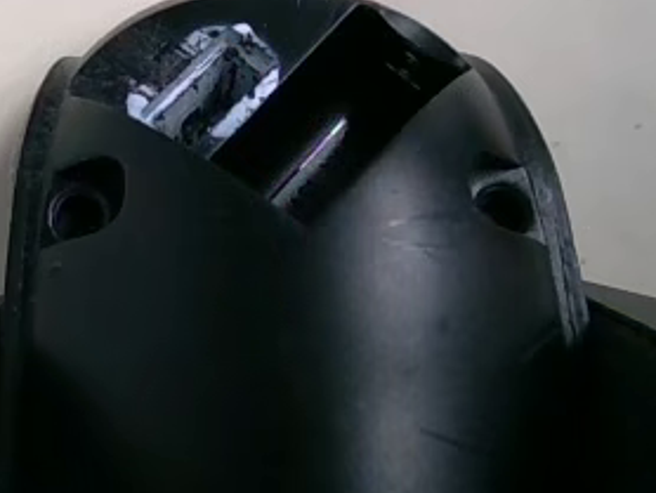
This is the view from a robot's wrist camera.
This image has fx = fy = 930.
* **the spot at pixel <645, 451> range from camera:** 81mm.
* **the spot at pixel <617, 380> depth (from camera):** 87mm.
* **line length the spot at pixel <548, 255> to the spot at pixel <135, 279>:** 40mm.
